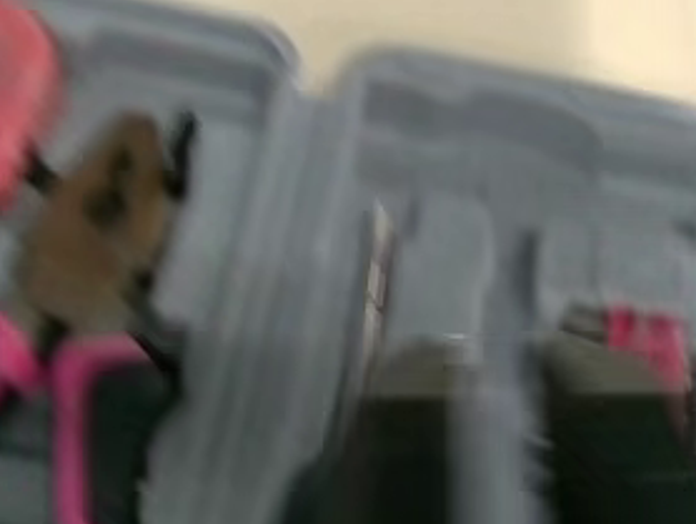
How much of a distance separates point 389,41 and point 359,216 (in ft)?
0.22

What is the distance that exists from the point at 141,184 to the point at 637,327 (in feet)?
0.36

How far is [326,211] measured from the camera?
212mm

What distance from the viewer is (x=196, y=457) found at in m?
0.18

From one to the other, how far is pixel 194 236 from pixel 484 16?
115 mm

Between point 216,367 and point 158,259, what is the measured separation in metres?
0.03

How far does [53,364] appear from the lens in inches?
7.35

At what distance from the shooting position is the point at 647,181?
0.24 metres

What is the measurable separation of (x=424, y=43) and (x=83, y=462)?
146mm

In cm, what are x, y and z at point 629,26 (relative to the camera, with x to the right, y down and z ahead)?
(8.2, -6.8, 28.0)

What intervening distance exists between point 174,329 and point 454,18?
128 millimetres

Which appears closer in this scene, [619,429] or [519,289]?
[619,429]

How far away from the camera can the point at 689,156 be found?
238 mm

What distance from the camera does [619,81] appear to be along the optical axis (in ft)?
0.87

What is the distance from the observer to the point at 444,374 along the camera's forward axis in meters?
0.09

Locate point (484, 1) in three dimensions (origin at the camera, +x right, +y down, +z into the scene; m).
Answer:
(0.040, -0.074, 0.278)

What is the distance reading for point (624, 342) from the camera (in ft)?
0.67

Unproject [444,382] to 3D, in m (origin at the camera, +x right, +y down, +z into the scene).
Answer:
(0.009, 0.011, 0.088)

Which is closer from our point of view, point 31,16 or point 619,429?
point 619,429

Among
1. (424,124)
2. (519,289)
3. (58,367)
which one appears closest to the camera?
(58,367)

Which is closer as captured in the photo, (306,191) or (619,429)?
(619,429)

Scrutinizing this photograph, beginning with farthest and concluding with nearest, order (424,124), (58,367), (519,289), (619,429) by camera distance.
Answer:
(424,124) > (519,289) > (58,367) > (619,429)

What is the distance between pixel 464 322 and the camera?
0.20 meters
